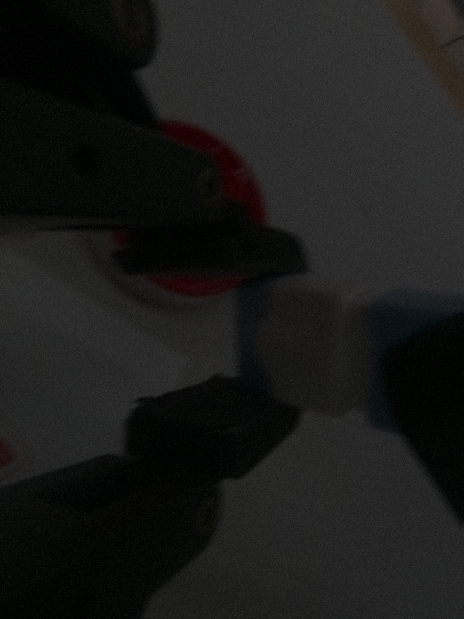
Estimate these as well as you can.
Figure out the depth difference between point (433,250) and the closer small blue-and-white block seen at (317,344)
21.8 cm.

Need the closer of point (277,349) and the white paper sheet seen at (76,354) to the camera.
Point (277,349).

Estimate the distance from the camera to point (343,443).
22.2 cm.

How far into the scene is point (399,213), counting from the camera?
28.6 cm.

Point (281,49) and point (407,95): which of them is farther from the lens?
Point (407,95).

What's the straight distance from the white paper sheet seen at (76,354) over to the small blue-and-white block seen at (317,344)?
10.0 cm.

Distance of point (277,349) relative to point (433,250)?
25.9 cm.

